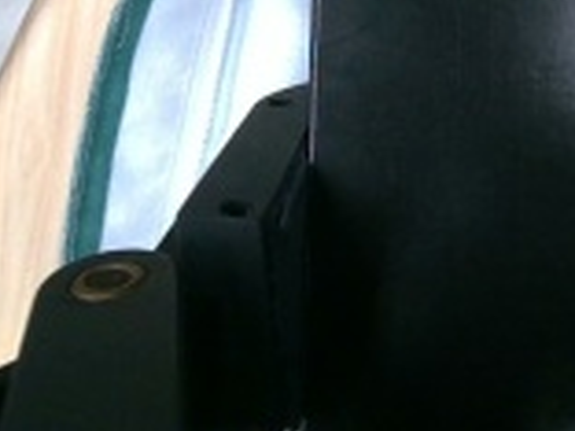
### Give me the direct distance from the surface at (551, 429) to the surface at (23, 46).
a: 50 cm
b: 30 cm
b

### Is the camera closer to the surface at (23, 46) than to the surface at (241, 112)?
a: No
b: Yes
a

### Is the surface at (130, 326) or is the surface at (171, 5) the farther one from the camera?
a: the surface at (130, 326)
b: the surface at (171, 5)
b

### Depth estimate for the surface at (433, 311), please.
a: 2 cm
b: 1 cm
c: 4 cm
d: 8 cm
d

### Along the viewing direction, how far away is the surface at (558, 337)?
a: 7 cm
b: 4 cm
a

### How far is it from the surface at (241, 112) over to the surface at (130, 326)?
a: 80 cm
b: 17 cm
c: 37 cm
b

